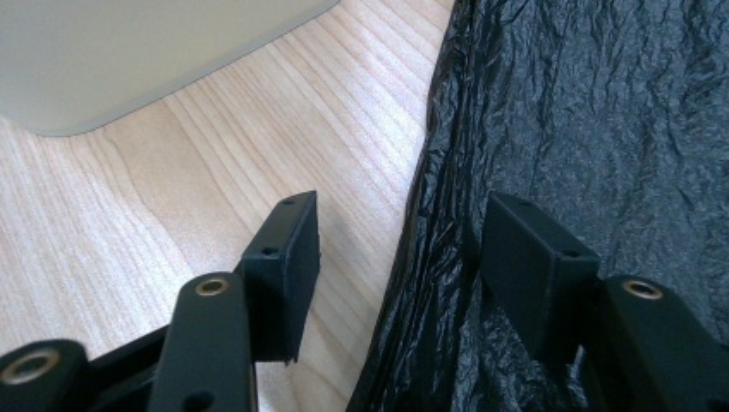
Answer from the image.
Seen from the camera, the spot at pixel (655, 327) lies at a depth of 2.2 inches.
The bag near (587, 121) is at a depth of 4.8 inches.
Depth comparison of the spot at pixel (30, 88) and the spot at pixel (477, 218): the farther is the spot at pixel (30, 88).
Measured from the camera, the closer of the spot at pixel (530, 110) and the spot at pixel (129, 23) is the spot at pixel (530, 110).
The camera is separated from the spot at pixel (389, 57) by 5.4 inches.
